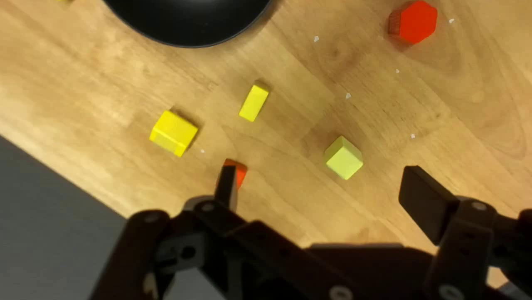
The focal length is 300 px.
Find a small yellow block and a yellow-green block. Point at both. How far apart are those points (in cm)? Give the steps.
Small yellow block: at (174, 131), depth ~ 33.0 cm
Yellow-green block: at (344, 161), depth ~ 34.4 cm
Gap in the image plane ~ 19.0 cm
Depth gap = 34.4 - 33.0 = 1.4 cm
Total distance = sqrt(gap in the image plane**2 + depth gap**2) = sqrt(19.0**2 + 1.4**2) = 19.1 cm
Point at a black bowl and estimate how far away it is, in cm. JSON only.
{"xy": [185, 23], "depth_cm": 30.0}
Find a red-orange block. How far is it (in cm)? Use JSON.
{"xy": [412, 21], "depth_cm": 28.8}
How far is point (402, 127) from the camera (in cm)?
35.9
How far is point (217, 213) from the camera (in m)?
0.110
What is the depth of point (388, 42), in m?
0.325
